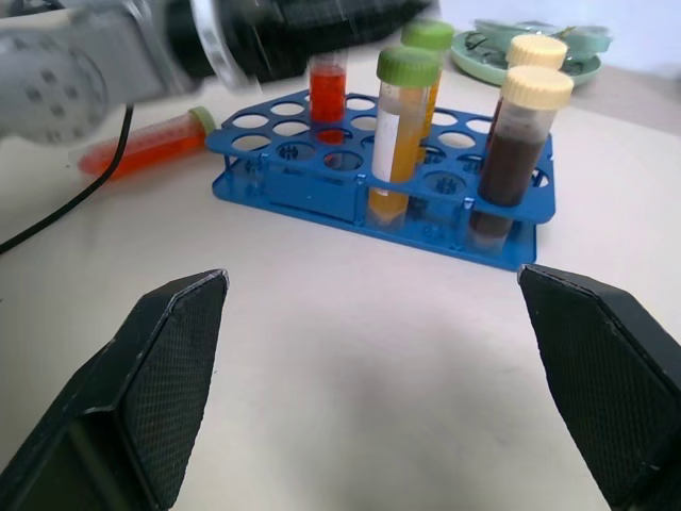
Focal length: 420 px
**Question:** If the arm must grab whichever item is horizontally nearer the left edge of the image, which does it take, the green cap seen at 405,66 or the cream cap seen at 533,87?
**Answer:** The green cap

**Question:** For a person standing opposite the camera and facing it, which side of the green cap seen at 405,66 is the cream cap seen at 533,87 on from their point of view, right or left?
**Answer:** Left

